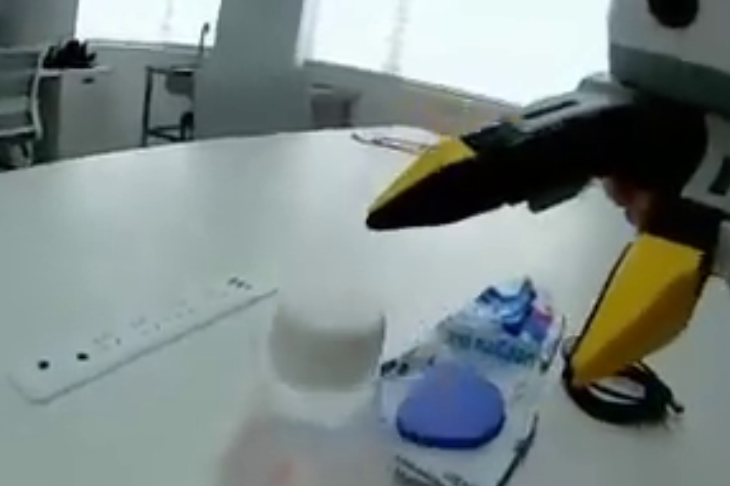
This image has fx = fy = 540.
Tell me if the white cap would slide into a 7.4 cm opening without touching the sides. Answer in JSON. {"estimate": true}
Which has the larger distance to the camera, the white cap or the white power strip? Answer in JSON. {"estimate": "white power strip"}
